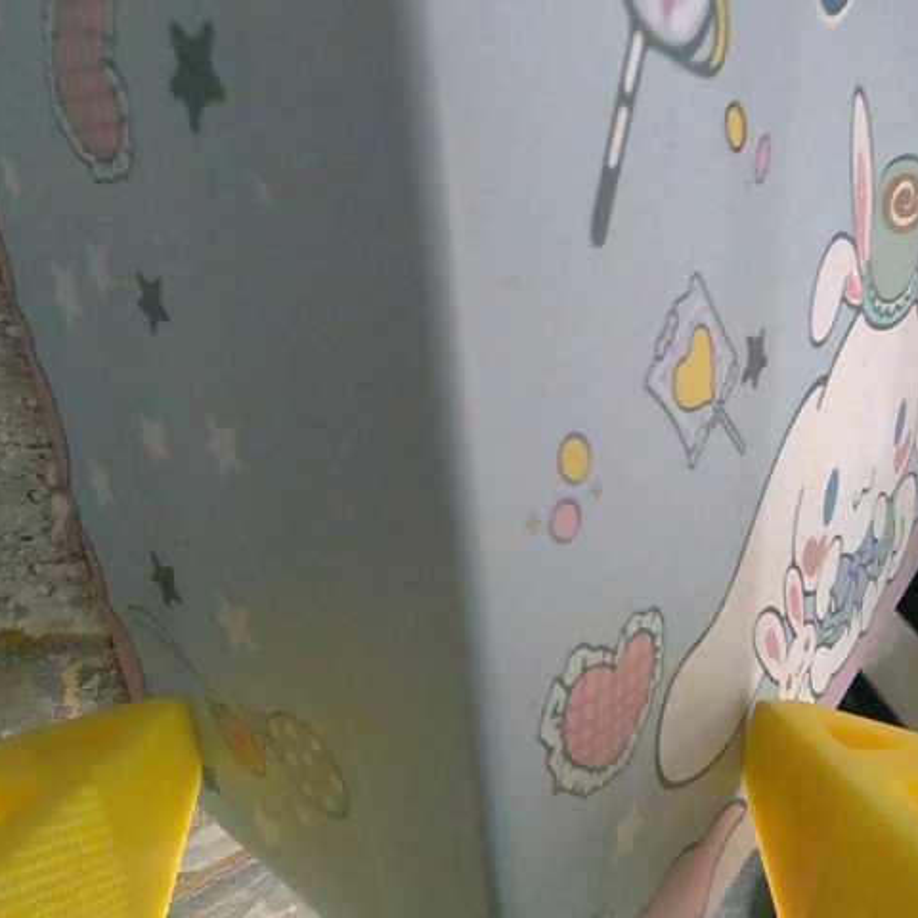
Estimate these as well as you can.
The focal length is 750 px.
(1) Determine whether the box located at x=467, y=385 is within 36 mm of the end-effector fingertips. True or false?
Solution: False
